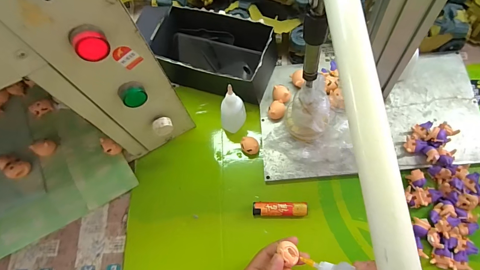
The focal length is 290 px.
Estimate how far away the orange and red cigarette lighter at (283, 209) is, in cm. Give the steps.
Endpoints: (252, 209), (307, 210)
True size: about 8.3 cm
Apparent size = sqrt((307 - 252)^2 + (210 - 209)^2) = 55 px
Distance from the camera = focal length * true size / apparent size = 290 * 8.3 / 55 = 43.8 cm
